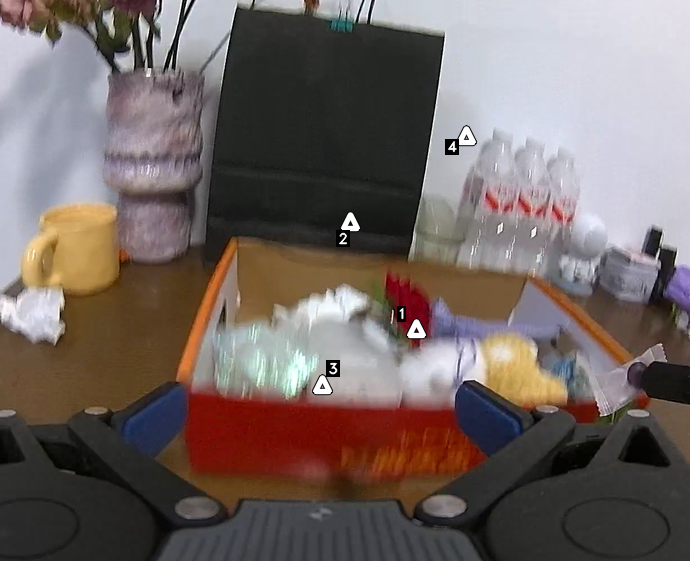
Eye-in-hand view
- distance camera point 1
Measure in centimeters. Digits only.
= 28.8
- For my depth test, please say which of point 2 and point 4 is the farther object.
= point 4
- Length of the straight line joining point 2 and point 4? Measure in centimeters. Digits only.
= 24.7
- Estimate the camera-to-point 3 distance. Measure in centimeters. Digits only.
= 27.1
